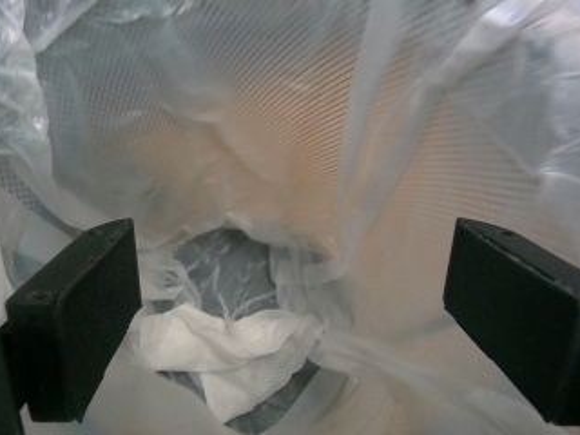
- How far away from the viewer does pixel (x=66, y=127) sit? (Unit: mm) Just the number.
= 186
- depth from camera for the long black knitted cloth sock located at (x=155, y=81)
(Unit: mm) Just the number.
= not in the image
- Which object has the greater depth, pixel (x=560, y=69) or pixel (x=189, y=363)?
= pixel (x=189, y=363)
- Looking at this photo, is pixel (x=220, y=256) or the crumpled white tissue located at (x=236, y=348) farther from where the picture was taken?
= pixel (x=220, y=256)
